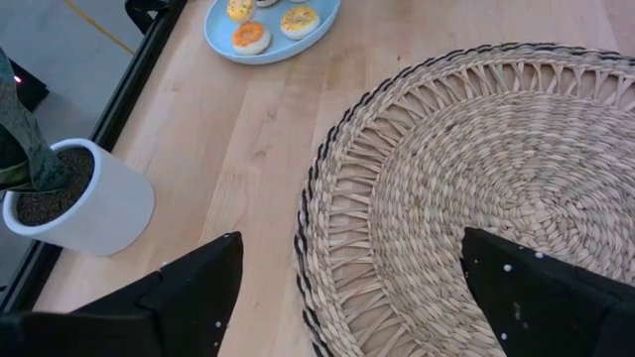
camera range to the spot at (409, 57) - 13.8 inches
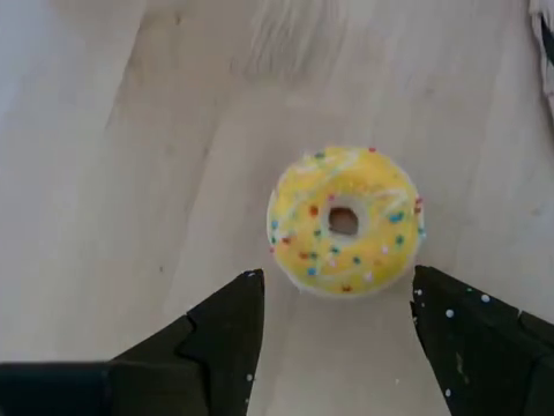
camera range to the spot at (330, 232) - 4.3 inches
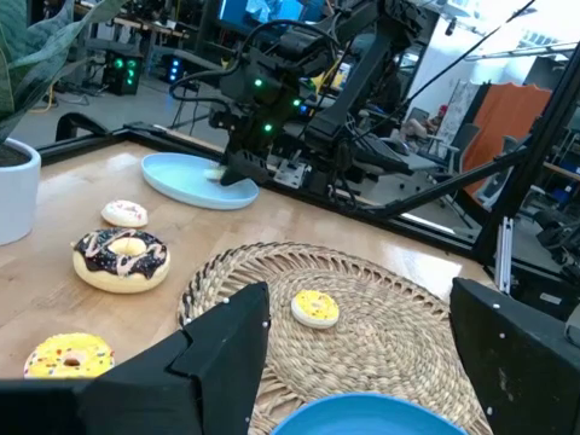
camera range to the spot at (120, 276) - 13.8 inches
